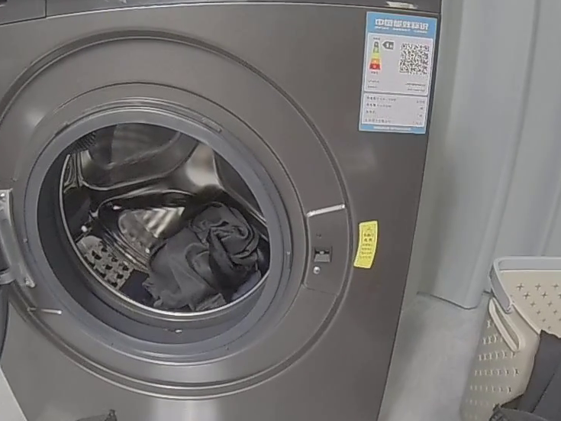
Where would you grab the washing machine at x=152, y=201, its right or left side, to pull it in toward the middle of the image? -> right
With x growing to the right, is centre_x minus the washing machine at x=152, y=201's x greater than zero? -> yes
